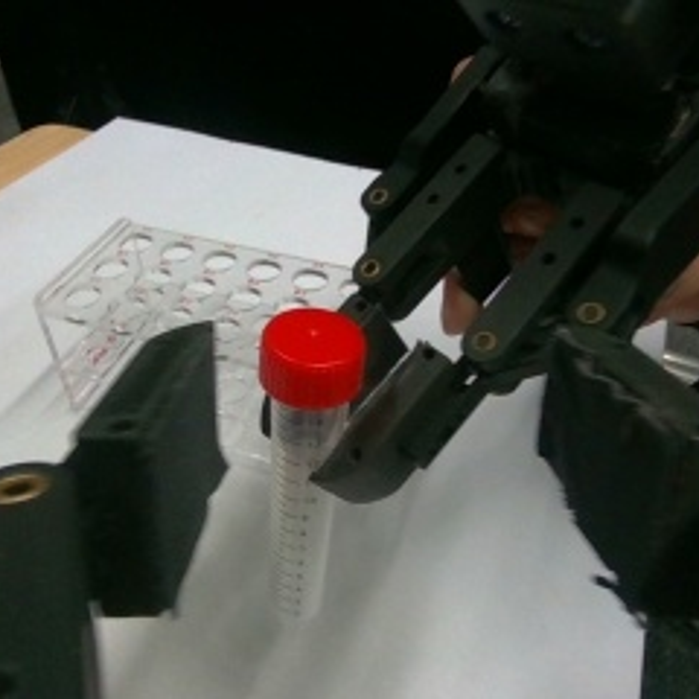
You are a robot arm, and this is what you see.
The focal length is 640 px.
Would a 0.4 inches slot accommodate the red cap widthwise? No
